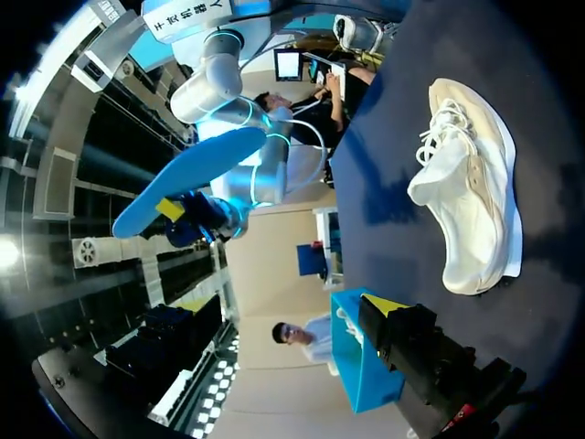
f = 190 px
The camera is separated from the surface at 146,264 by 368.2 cm.
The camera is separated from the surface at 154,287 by 379.2 cm.
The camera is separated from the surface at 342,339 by 68.1 cm.
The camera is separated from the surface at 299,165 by 211.3 cm.
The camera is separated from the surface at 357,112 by 56.5 cm.
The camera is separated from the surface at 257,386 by 160.3 cm.
